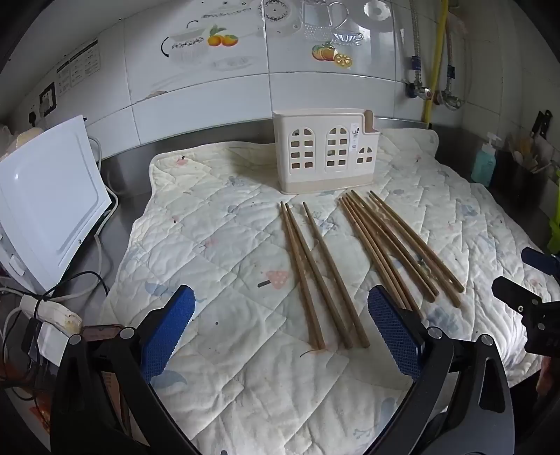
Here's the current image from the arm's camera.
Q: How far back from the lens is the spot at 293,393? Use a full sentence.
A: Measured from the camera, the spot at 293,393 is 13.6 centimeters away.
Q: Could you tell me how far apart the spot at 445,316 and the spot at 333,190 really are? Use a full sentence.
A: As the crow flies, the spot at 445,316 to the spot at 333,190 is 28.2 centimeters.
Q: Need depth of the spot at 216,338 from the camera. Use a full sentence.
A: From the viewpoint of this photo, the spot at 216,338 is 17.9 centimeters away.
